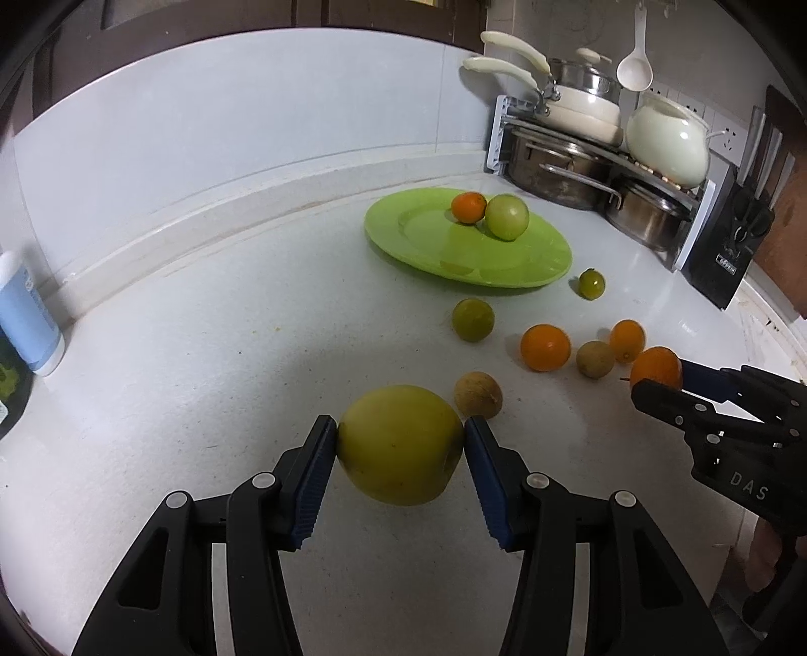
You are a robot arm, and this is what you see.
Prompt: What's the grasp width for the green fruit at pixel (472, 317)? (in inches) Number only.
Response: 1.1

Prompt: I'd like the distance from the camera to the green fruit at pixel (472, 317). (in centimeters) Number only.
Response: 20.1

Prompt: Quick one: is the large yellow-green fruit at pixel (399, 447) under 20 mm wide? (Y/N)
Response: N

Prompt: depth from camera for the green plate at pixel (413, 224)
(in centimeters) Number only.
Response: 32.4

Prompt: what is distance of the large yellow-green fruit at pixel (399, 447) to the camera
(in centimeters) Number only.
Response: 9.8

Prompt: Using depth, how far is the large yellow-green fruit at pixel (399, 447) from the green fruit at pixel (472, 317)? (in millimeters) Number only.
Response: 125

